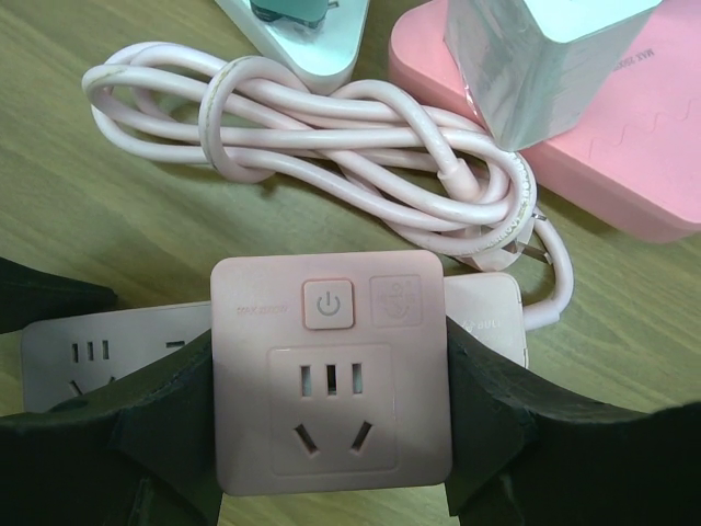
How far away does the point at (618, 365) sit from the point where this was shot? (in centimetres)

17.7 centimetres

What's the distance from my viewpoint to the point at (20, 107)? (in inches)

7.0 inches

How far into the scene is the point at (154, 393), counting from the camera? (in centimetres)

8.3 centimetres

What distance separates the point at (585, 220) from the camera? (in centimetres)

17.5 centimetres

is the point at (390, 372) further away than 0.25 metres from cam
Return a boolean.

false

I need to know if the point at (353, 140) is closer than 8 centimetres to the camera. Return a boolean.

false

